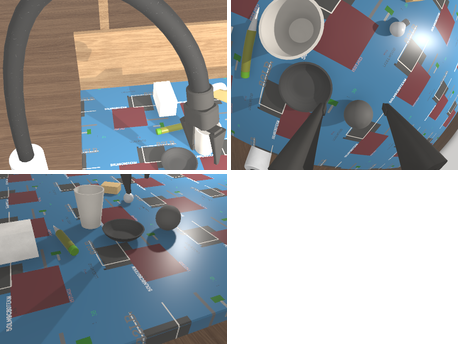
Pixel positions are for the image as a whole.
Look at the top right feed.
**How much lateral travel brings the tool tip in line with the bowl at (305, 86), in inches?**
Left 3.2 in

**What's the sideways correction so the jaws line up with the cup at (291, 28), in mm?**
Left 96 mm

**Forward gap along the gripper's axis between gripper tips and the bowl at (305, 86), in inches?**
Approximately 2.9 in

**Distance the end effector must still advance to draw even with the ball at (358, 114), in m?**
Approximately 0.049 m

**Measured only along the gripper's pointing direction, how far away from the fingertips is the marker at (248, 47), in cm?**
Approximately 4.2 cm

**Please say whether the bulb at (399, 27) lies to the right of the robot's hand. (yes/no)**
Yes

